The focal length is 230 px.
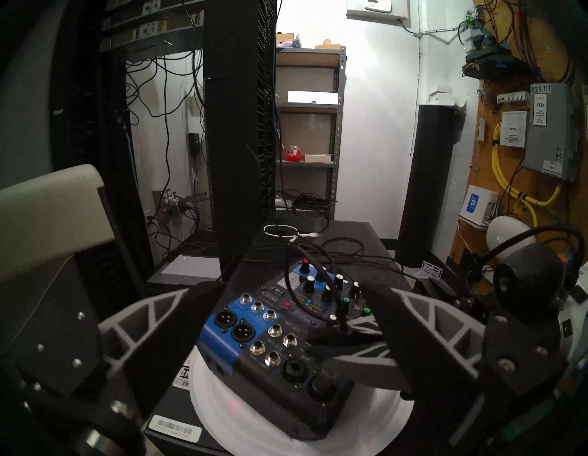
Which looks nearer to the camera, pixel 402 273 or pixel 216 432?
pixel 216 432

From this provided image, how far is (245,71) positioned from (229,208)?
0.35 meters

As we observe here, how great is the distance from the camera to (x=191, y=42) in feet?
2.14

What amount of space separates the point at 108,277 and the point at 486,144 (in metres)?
1.96

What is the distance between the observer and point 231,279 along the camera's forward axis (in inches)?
15.60

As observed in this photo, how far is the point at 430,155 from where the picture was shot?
148.9 cm

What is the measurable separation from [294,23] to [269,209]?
1607 mm

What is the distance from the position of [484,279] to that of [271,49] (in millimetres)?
1507

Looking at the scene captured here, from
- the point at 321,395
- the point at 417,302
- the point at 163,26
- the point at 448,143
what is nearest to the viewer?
the point at 417,302

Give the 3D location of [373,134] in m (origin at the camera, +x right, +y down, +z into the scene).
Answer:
(0.631, -0.723, 1.696)

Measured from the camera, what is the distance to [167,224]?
141.1cm

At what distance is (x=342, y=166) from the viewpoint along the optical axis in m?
1.80

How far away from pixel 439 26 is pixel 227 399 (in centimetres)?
225.7

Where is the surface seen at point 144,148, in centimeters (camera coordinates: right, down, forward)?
(-86.2, -45.7, 120.0)

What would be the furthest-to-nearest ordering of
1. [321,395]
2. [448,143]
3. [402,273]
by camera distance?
[448,143], [402,273], [321,395]

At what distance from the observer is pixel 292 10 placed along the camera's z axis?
1.42 metres

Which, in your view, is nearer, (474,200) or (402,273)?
(402,273)

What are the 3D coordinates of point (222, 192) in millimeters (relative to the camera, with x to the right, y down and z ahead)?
(-196, -97, 618)

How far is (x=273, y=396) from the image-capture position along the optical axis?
0.16m

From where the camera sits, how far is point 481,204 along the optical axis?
1071 mm

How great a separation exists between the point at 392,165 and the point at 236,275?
173.9 centimetres

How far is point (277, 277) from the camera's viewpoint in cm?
30.3

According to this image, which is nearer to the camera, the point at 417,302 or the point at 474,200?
the point at 417,302
